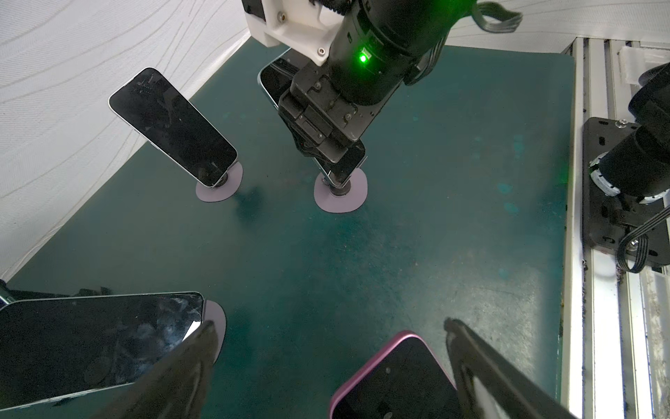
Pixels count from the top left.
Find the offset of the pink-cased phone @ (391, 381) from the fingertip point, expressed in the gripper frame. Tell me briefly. Looks like 3.7cm to the right, 6.3cm down and 1.7cm forward.
